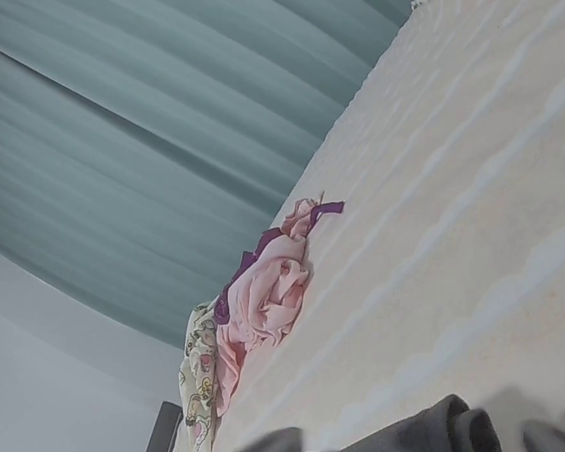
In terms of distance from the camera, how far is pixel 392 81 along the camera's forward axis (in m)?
0.583

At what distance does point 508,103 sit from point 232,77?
1.526m

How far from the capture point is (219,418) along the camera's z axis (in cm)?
57.7

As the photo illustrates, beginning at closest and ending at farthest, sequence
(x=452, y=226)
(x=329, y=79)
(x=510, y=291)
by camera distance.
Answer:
1. (x=510, y=291)
2. (x=452, y=226)
3. (x=329, y=79)

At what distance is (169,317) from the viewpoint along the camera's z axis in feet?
8.606

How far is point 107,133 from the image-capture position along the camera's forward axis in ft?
6.007

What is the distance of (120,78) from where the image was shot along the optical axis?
1644 mm

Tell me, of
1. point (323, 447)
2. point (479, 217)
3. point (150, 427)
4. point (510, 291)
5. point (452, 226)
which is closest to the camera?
point (510, 291)

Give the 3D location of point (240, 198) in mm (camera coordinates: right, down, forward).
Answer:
(-226, -146, 1875)

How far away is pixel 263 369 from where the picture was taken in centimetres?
42.7

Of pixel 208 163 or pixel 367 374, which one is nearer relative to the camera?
pixel 367 374

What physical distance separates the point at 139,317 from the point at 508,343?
296.0 centimetres

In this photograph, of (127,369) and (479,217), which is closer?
(479,217)

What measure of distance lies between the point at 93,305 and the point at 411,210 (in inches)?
121.93

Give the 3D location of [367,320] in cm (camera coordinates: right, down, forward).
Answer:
(5.5, 6.3, 21.7)

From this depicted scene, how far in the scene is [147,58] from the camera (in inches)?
61.60

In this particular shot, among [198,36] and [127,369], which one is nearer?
[198,36]

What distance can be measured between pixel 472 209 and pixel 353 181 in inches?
11.65

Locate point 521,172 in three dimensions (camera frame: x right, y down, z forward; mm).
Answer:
(111, -29, 133)

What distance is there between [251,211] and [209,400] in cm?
138.5

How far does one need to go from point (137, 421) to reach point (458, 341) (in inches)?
115.09

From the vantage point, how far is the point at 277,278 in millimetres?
429

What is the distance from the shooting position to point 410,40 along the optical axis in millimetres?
644
